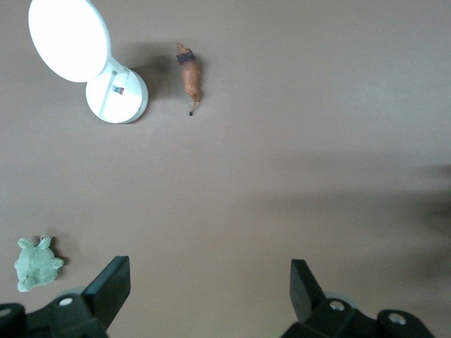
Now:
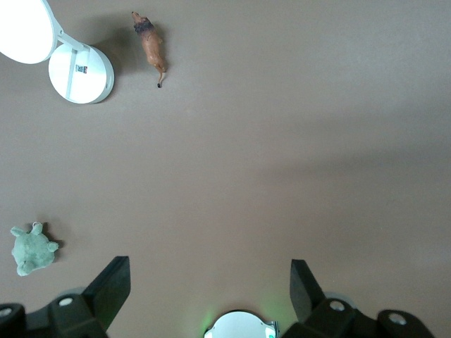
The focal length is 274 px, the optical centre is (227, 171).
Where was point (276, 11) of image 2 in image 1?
[314, 56]
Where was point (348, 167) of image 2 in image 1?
[371, 215]
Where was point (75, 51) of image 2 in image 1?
[115, 73]
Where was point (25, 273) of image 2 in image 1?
[26, 289]
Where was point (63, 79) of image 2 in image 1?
[98, 98]
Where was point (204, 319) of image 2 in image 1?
out of view
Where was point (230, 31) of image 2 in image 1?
[267, 69]
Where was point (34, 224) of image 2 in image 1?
[42, 238]
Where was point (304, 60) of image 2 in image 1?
[336, 105]
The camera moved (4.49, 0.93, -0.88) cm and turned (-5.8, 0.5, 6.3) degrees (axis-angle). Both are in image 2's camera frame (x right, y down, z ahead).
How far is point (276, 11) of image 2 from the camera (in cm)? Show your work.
In image 1: (314, 56)
Lens distortion: small
With the camera's turn undone = (314, 56) rotated by (5.8, -0.5, -6.3) degrees = (300, 13)
Disparity in x = 300 - 276 = 24 px
Pixels from centre = 300 - 227 = 73 px
Depth = (focal length * move right - pixels from centre * move ahead) / disparity = (274 * 4.49 - 73 * (-0.88)) / 24 = (1230.26 - (-64.24)) / 24 = 1294.5 / 24 = 53.9 cm
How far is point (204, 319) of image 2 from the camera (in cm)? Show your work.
In image 1: out of view, so can't triangulate
Estimated depth ~ 72.4 cm
